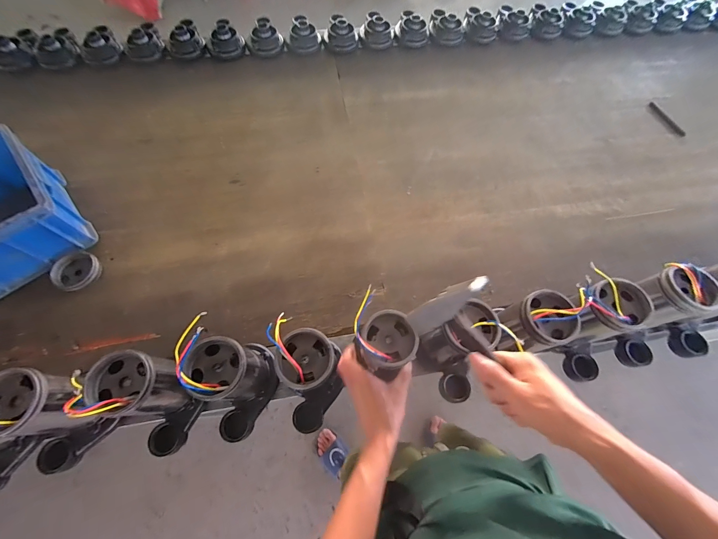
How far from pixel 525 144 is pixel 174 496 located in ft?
5.911

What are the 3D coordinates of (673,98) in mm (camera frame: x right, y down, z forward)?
(1072, -581, 1031)

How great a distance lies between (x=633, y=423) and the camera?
1.405m

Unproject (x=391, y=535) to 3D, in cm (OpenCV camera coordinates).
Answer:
(4.1, 33.5, 38.1)

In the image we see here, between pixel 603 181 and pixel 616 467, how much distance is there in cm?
86.5

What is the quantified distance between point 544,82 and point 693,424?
5.226 feet

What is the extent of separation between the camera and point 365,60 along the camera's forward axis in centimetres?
106.1

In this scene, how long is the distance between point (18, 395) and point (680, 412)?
7.113ft

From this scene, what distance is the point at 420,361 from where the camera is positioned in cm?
61.8

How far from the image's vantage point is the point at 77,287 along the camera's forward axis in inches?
25.53

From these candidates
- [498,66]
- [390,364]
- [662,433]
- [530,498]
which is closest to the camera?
[530,498]

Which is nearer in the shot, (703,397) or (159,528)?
(159,528)

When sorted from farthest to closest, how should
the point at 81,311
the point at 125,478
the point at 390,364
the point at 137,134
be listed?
1. the point at 125,478
2. the point at 137,134
3. the point at 81,311
4. the point at 390,364

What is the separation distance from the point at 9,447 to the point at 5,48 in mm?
1229

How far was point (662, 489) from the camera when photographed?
281 millimetres

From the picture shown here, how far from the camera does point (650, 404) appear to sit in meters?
1.375

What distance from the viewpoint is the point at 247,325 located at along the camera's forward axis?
65.5 cm

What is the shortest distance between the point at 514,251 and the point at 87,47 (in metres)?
1.440

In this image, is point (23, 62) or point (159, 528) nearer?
point (23, 62)

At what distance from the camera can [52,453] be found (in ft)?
1.737

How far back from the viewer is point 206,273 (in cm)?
69.4

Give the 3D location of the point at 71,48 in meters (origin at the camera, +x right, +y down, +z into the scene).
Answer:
(-0.957, -0.736, 1.007)

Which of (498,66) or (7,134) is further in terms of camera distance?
(498,66)
